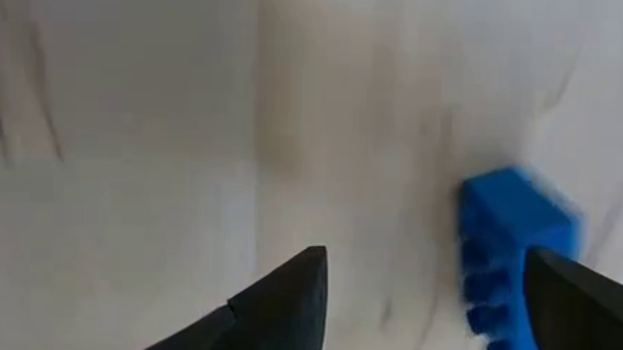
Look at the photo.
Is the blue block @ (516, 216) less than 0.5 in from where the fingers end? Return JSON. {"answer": false}
